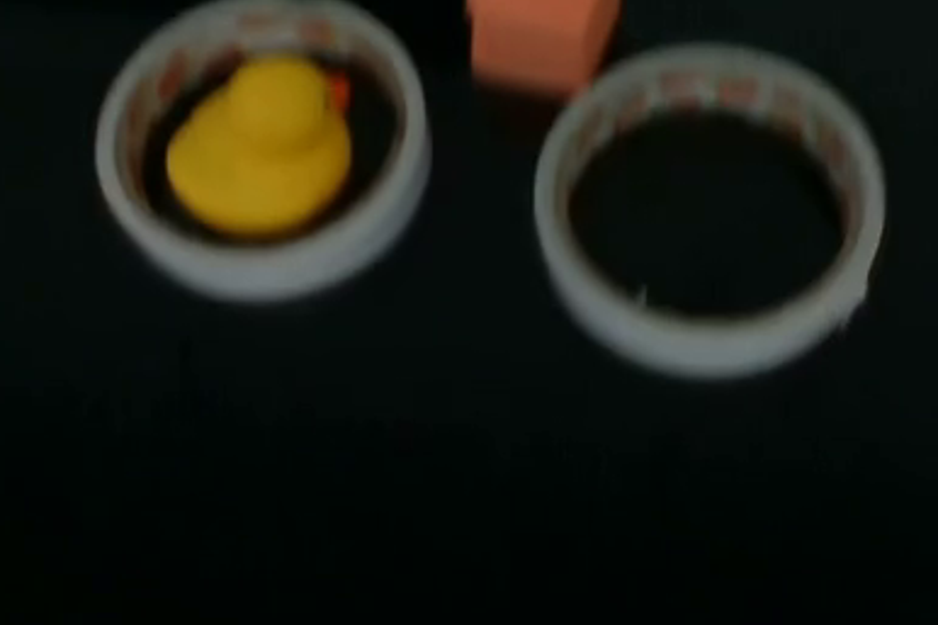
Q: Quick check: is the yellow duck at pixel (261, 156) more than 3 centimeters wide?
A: yes
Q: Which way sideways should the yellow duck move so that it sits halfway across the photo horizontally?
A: right
